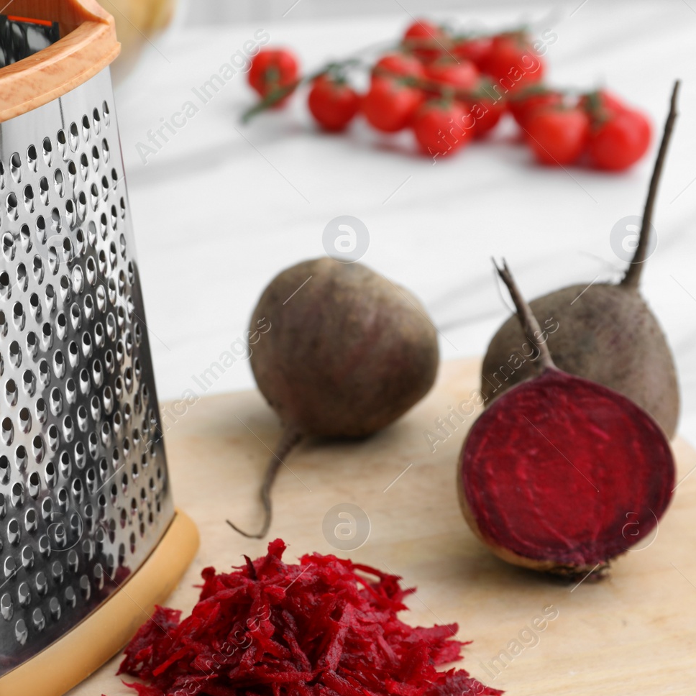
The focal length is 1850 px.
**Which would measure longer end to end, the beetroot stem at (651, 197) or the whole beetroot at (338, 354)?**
the whole beetroot

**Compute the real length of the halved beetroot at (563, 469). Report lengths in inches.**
3.7 inches

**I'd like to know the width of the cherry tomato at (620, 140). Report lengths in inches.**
0.9 inches

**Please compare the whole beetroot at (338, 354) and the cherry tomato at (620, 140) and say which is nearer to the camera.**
the whole beetroot

